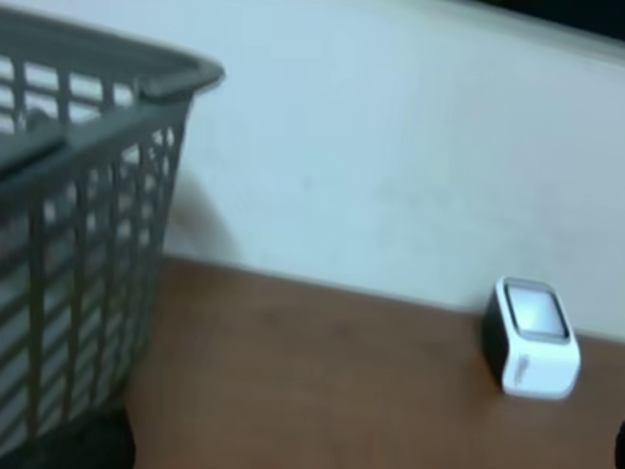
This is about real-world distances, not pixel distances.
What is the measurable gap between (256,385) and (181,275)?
20.8 cm

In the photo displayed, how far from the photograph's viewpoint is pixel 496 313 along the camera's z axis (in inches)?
21.90

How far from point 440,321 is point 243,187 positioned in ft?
0.988

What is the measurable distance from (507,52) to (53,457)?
22.29 inches

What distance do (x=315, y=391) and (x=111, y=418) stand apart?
421mm

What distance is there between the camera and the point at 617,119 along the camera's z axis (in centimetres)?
54.8

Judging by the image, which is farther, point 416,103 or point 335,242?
point 335,242

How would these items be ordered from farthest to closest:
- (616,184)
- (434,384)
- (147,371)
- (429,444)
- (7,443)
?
(616,184) → (434,384) → (147,371) → (429,444) → (7,443)

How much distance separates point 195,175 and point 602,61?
48.0 cm

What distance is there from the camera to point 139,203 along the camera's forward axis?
340 millimetres

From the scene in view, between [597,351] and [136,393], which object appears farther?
[597,351]

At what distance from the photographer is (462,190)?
0.600m

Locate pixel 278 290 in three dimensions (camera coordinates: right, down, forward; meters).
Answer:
(-0.041, 0.071, 0.647)

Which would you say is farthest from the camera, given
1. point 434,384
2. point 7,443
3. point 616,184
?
point 616,184

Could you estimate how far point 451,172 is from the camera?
59.1 centimetres

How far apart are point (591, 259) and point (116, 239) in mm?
571

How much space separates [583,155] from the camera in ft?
1.866

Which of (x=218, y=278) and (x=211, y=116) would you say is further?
(x=218, y=278)

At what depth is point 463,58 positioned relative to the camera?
1.766 feet

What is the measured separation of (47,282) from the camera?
0.244m

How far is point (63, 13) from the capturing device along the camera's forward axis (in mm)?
560

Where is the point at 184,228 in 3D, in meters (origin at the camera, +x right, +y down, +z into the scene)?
(-0.156, -0.007, 0.654)

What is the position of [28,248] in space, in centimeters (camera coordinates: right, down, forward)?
(-11.5, 0.6, 22.1)
